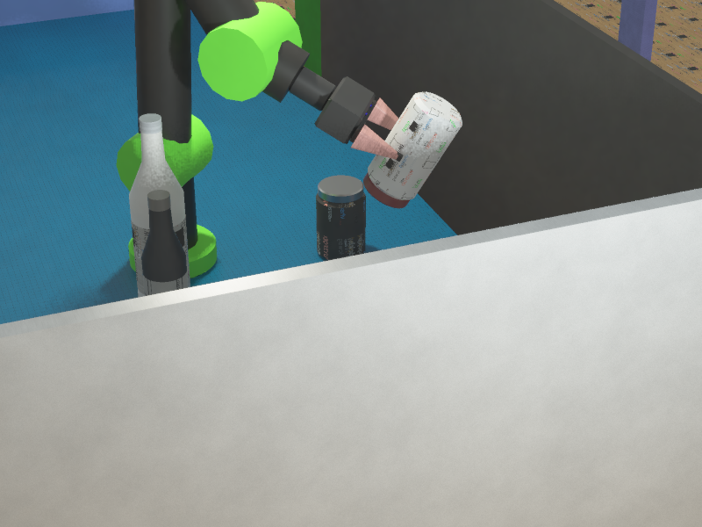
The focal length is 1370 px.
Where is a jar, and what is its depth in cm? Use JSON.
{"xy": [417, 147], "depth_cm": 182.6}
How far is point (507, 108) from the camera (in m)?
2.469
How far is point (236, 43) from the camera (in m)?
1.794
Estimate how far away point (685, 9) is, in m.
5.728
